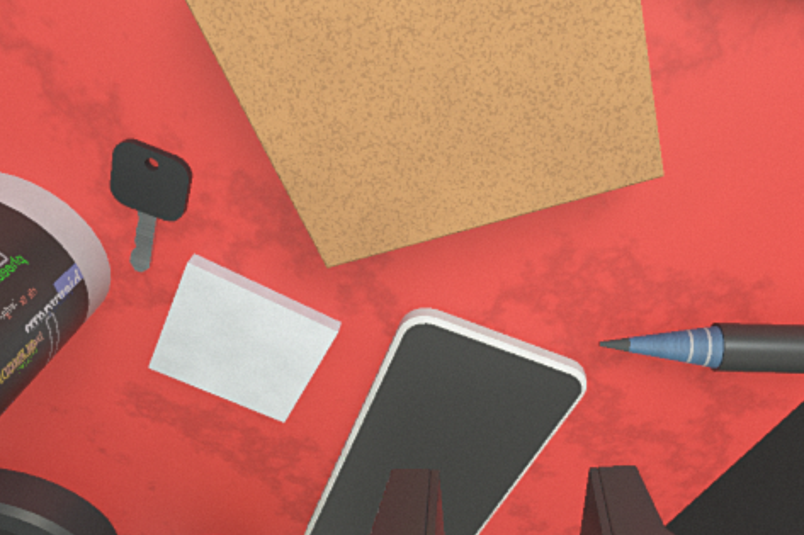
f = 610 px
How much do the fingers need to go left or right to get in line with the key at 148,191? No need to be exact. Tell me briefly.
From here, 11 cm to the left.
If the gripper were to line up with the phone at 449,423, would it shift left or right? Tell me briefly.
I'm going with left.
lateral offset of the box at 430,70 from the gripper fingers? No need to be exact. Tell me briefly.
Approximately 2 cm to the left.
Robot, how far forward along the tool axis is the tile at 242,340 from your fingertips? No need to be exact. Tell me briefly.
I'd say 11 cm.
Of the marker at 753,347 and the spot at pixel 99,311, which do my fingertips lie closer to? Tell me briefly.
The nearer one: the marker at 753,347.
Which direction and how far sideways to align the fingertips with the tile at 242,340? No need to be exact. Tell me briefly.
Something like 9 cm to the left.
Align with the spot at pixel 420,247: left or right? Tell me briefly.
Pretty sure it's left.
